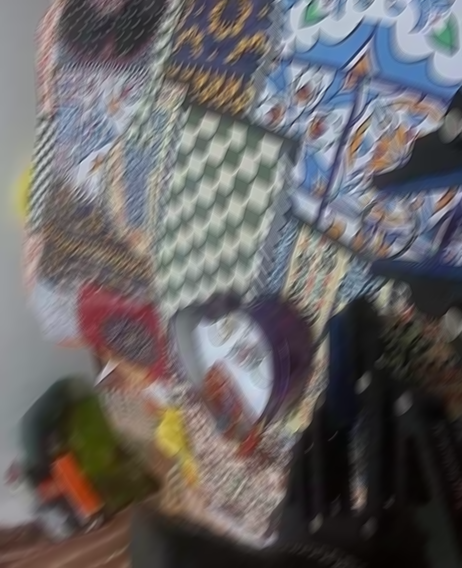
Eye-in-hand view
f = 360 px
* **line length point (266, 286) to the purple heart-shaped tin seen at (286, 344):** 0.043 meters.
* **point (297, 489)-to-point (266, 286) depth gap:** 0.062 meters.
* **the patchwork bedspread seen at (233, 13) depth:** 0.197 meters.
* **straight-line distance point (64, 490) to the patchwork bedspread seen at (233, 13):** 1.718 meters.
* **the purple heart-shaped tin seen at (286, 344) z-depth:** 0.199 meters.
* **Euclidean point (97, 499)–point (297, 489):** 1.612 meters.
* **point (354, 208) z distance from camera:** 0.164 meters.
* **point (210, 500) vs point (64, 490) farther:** Point (64, 490).
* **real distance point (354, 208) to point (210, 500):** 0.393 meters.
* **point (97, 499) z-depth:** 1.357 meters.
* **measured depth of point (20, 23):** 0.865 meters.
